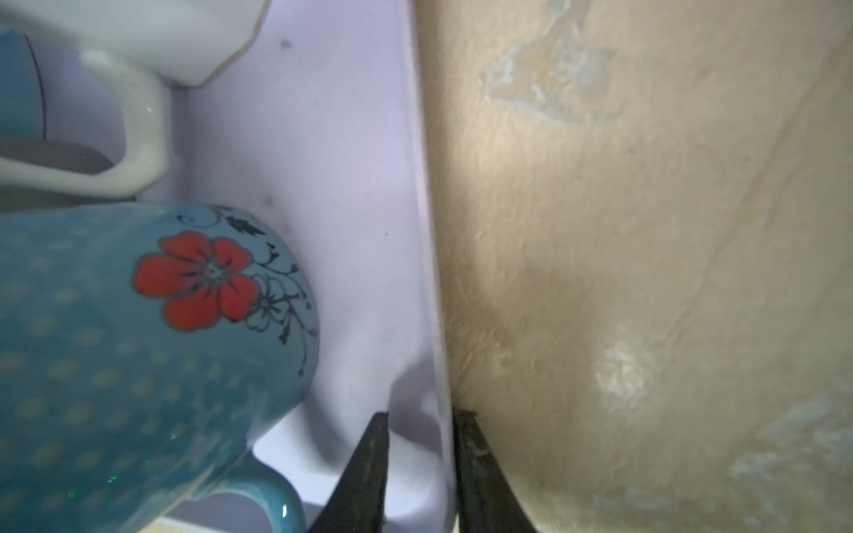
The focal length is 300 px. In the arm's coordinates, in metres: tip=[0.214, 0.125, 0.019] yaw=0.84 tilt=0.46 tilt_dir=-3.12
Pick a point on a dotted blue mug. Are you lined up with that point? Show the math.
Dotted blue mug: at (158, 313)
Spot straight below the gripper: (420, 430)
Offset right in the picture: about -0.047 m
Offset up in the picture: about 0.044 m
Picture right, in the arm's axes = (cos(yaw), sin(yaw)) = (cos(0.84), sin(0.84)) = (0.667, 0.745)
Picture up, in the arm's axes = (-sin(yaw), cos(yaw)) = (-0.745, 0.667)
Move = offset right * picture right + offset up * picture up = -0.047 * (0.667, 0.745) + 0.044 * (-0.745, 0.667) = (-0.064, -0.006) m
New position = tip + move = (0.214, 0.125) + (-0.064, -0.006) = (0.150, 0.119) m
Distance to move = sqrt((-0.064)^2 + (-0.006)^2) = 0.064 m
Lined up (within 0.02 m)? 0.064 >= 0.02, so no
